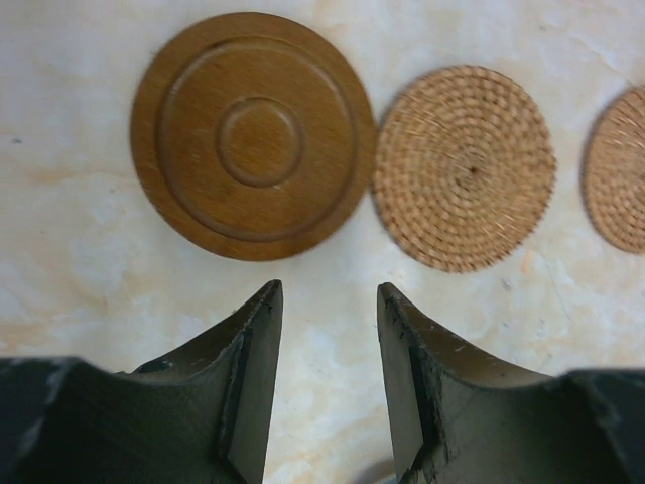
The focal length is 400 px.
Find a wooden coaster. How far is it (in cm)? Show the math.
Location: (254, 136)
Endpoints: (131, 136), (374, 136)
Size in the image = 374 - 131 = 243 px
Real size ≈ 10.8 cm
Depth = focal length · real size / size in the image = 400 · 10.8 / 243 = 17.8 cm
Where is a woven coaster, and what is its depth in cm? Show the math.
Location: (465, 176)
Endpoints: (465, 67), (465, 270)
Size in the image = 270 - 67 = 203 px
Real size ≈ 10.6 cm
Depth = focal length · real size / size in the image = 400 · 10.6 / 203 = 20.9 cm
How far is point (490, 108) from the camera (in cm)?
20.4
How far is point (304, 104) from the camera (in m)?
0.18
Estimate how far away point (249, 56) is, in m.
0.17
